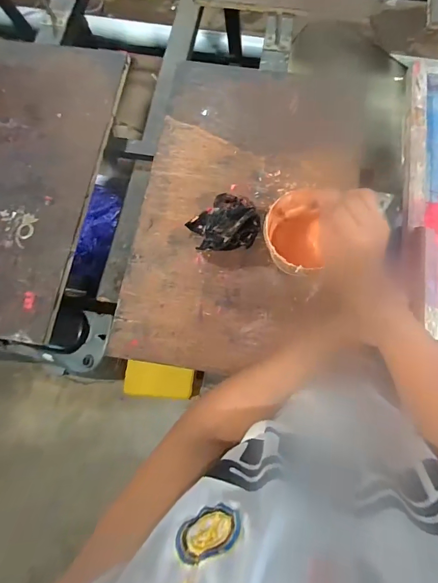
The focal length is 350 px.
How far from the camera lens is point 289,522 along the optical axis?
10.58 inches

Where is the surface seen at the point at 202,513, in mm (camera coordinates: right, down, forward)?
(-8, 154, 289)

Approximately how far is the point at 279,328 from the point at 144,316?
0.233 metres

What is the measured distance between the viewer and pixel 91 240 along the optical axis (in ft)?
4.319

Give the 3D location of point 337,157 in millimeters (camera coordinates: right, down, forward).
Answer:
(231, -265, 614)

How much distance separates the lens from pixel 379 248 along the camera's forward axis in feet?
1.196

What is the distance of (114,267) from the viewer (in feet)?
2.440

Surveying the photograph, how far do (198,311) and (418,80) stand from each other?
0.605m

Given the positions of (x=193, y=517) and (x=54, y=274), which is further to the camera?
(x=54, y=274)

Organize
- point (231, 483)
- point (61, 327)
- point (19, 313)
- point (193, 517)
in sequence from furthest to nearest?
point (61, 327), point (19, 313), point (231, 483), point (193, 517)

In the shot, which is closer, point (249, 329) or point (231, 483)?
point (231, 483)

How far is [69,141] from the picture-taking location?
2.265 ft

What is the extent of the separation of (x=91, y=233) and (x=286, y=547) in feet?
4.006

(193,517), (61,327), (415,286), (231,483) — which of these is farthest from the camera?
(61,327)

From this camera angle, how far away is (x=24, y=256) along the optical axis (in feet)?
2.224

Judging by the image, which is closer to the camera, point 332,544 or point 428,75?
point 332,544

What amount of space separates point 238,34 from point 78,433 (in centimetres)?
183.4

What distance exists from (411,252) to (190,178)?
417mm

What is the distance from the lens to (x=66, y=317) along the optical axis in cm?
142.1

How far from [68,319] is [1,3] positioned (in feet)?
5.530

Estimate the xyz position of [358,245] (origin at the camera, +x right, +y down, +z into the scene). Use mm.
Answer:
(158, -55, 369)

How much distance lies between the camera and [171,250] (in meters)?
0.637

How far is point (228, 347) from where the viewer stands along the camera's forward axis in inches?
24.33
